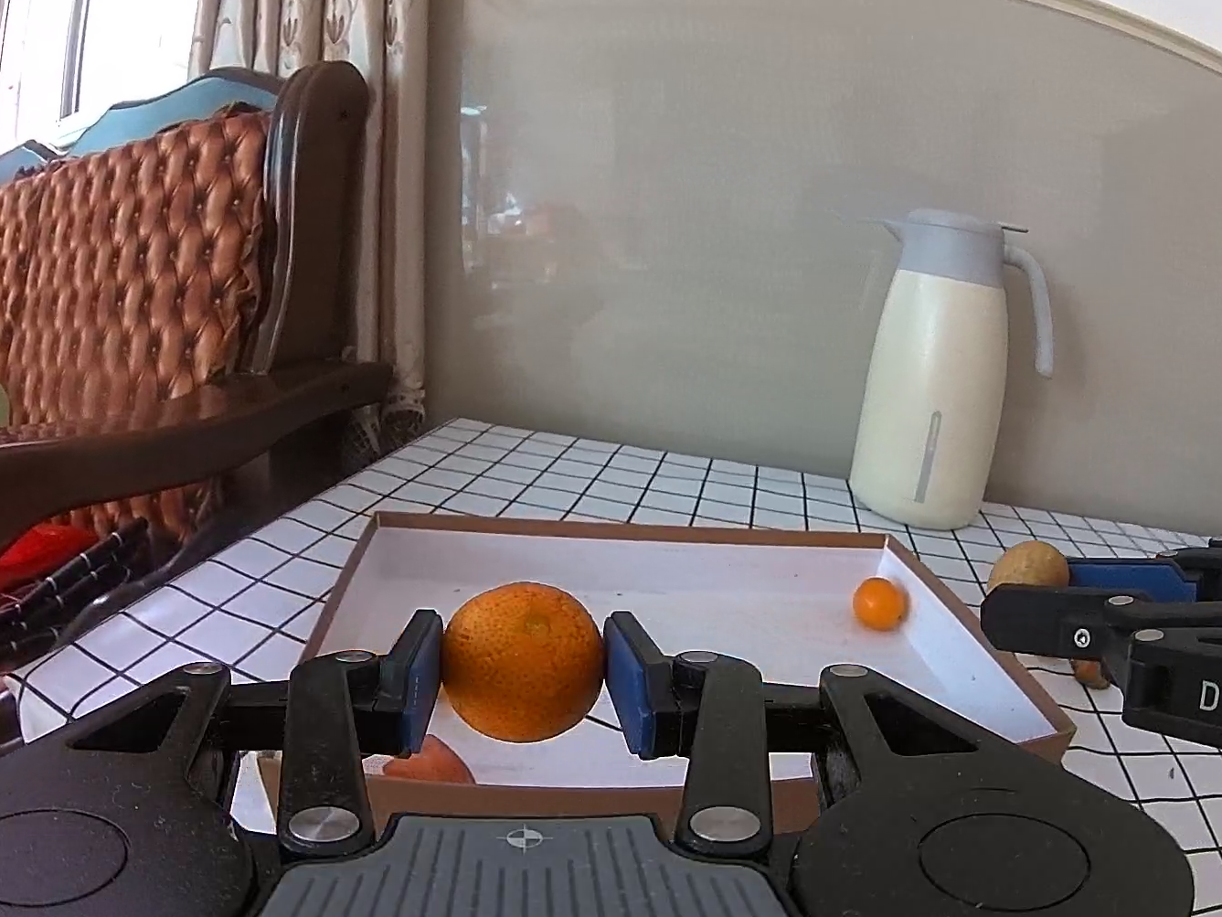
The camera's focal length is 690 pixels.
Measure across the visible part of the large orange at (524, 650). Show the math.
Real size ≈ 3.5 cm
Edges: (524, 582), (524, 742)
Size in pixels = 742 - 582 = 160 px
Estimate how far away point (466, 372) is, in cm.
79.6
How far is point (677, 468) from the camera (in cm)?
65.0
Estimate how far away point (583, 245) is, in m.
0.708
